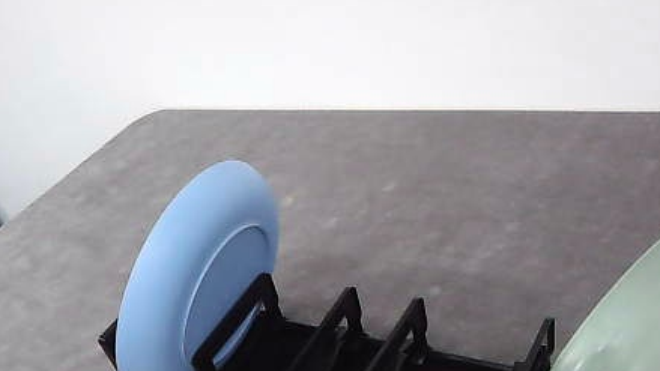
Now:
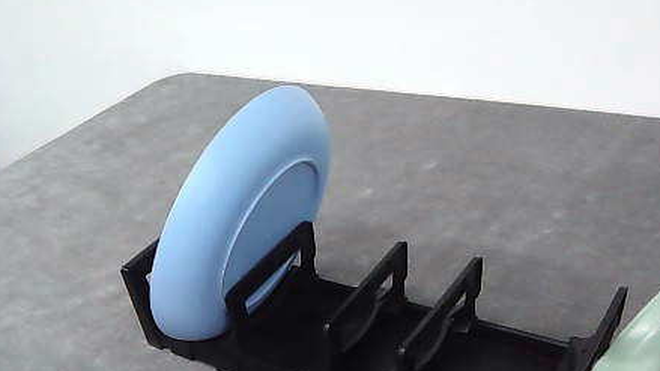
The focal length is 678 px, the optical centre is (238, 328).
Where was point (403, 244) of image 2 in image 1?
[351, 288]
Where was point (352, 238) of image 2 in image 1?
[318, 271]
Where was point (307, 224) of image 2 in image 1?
[265, 275]
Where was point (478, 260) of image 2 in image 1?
[419, 300]
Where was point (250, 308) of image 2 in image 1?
[219, 364]
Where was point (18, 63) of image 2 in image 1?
[6, 115]
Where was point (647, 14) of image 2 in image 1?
[581, 15]
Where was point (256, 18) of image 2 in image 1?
[216, 54]
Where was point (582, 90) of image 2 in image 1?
[532, 92]
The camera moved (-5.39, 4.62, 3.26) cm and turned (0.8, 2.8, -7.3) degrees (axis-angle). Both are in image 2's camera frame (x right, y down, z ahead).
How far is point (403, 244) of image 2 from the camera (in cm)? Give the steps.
Match in image 1: (351, 288)
Lens distortion: small
With the camera's turn undone = (351, 288) rotated by (-0.8, -2.8, 7.3) degrees = (321, 310)
Shift in x = 321 - 403 = -82 px
Pixels from centre = 321 - 238 = 83 px
Depth = (focal length * move right - pixels from centre * move ahead) / shift = (678 * (-5.39) - 83 * 3.26) / (-82) = (-3654.42 - 270.58) / (-82) = -3925 / (-82) = 47.9 cm
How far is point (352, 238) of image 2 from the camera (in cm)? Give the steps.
Match in image 1: (318, 271)
Lens distortion: small
With the camera's turn undone = (318, 271) rotated by (-0.8, -2.8, 7.3) degrees = (291, 289)
Shift in x = 291 - 352 = -61 px
Pixels from centre = 291 - 238 = 53 px
Depth = (focal length * move right - pixels from centre * move ahead) / shift = (678 * (-5.39) - 53 * 3.26) / (-61) = (-3654.42 - 172.78) / (-61) = -3827.2 / (-61) = 62.7 cm
